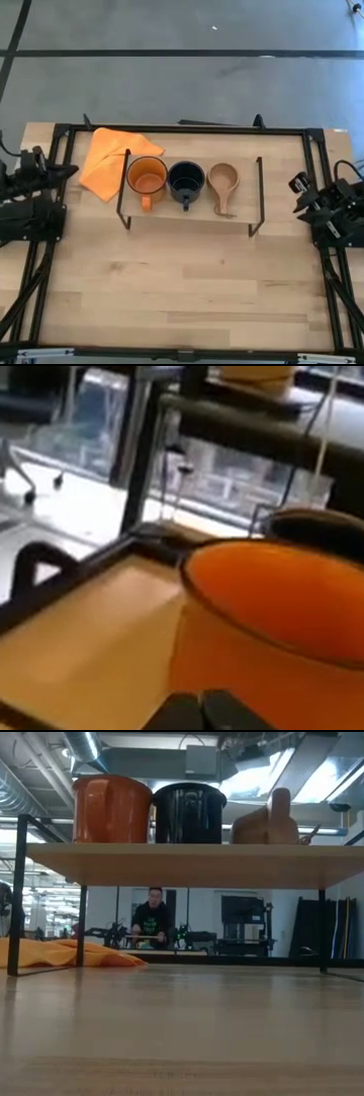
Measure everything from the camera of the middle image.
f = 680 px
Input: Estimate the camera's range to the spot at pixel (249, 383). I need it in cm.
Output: Approximately 132.4cm.
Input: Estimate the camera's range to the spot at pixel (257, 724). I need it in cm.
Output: Approximately 8.9cm.
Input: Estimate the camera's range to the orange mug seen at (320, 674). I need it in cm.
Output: Approximately 23.6cm.
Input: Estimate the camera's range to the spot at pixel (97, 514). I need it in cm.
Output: Approximately 345.5cm.
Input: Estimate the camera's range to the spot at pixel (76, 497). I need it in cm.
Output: Approximately 355.6cm.
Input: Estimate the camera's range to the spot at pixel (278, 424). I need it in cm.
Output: Approximately 123.6cm.
